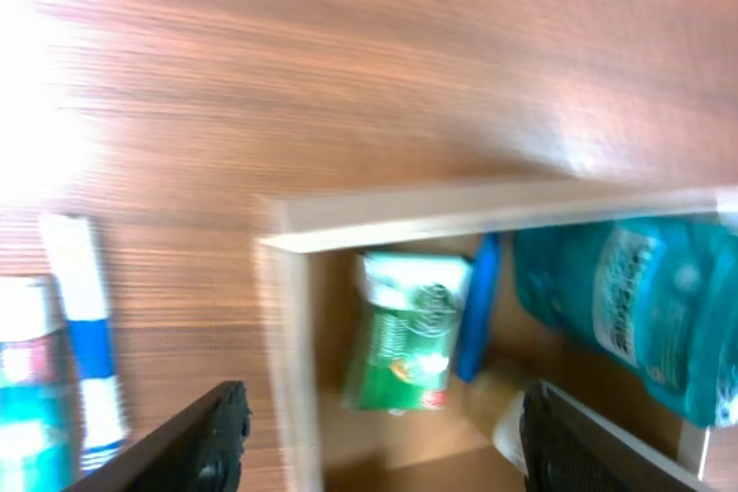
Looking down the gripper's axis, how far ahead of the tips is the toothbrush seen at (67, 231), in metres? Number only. 0.112
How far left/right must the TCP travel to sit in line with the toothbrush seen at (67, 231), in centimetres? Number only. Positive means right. -14.5
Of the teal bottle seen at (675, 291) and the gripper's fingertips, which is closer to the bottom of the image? The gripper's fingertips
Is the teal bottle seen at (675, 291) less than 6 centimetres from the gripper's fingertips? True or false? False
